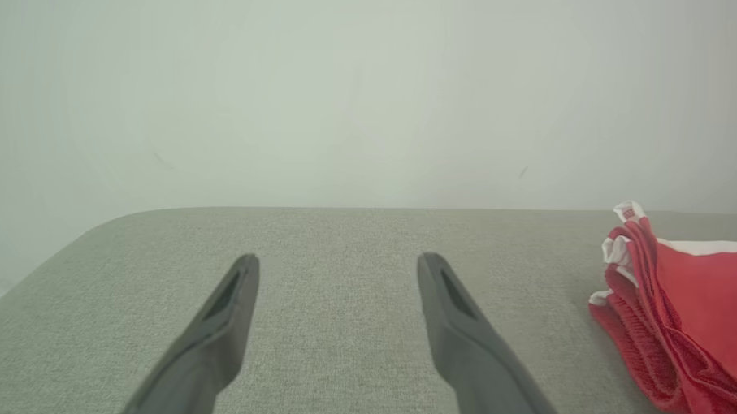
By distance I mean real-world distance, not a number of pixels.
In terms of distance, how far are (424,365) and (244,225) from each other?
27.4cm

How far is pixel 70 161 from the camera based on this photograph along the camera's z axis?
2.075 ft

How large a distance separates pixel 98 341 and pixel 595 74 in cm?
71.5

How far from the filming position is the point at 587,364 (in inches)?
10.29

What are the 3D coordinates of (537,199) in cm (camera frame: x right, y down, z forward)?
(28.4, -1.1, 70.1)

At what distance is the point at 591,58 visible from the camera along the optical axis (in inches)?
24.72

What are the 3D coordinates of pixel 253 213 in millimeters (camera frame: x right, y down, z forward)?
(-141, 8, 477)

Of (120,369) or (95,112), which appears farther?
(95,112)

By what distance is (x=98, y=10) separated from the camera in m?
0.565

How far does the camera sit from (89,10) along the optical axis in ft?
1.852

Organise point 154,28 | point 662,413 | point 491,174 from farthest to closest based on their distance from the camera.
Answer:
point 491,174
point 154,28
point 662,413

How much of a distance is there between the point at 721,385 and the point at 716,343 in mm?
33

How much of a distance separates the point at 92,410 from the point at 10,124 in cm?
63.3

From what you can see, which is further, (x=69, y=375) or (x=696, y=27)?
(x=696, y=27)

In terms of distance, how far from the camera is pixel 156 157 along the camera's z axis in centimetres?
63.8

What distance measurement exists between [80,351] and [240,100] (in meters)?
0.451

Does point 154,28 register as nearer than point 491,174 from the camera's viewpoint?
Yes

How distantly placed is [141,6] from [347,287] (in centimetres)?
52.9

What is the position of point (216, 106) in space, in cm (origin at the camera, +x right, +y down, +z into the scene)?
(-23.7, -15.7, 61.9)

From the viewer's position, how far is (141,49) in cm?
58.6

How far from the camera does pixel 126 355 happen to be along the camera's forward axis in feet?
0.829

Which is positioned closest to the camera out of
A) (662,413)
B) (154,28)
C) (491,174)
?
(662,413)

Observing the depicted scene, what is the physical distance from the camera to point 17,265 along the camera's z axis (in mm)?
689
